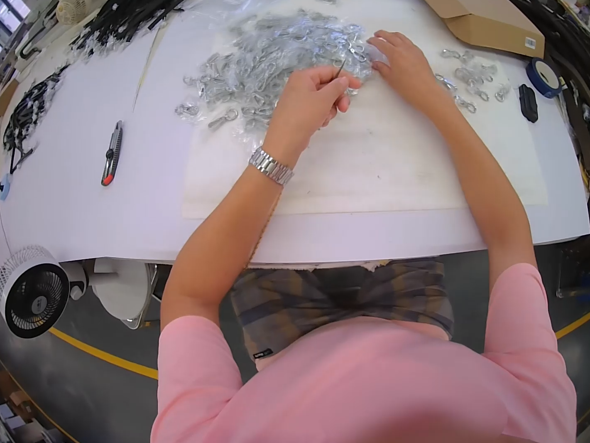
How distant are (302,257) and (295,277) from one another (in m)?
0.18

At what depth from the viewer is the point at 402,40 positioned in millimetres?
351

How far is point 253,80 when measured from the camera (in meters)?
0.40

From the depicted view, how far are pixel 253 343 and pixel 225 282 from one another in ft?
0.81

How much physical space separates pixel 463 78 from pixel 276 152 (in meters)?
0.45

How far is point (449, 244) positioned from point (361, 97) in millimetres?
291

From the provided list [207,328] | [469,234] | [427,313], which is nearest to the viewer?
[207,328]

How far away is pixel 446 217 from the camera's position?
1.126 ft

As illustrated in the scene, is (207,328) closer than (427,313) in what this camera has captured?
Yes

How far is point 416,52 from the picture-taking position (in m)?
0.34

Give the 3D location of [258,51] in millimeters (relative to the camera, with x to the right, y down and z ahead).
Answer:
(-73, -307, 385)

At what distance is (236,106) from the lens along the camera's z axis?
0.42 meters

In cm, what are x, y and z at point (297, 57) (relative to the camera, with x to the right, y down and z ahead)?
(0.0, -27.5, 36.6)

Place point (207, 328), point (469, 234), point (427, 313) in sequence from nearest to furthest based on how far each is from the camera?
point (207, 328)
point (469, 234)
point (427, 313)

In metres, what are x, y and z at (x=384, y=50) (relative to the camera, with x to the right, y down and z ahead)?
(0.150, -0.298, 0.350)

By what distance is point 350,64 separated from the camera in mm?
367

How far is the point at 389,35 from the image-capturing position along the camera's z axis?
358mm

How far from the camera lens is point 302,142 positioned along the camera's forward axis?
29.5cm

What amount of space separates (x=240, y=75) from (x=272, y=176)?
0.853 feet

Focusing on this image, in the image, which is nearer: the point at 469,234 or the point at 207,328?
the point at 207,328

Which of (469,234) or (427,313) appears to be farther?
(427,313)

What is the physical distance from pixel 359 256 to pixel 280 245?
119 millimetres

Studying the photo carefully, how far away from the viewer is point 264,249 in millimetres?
389
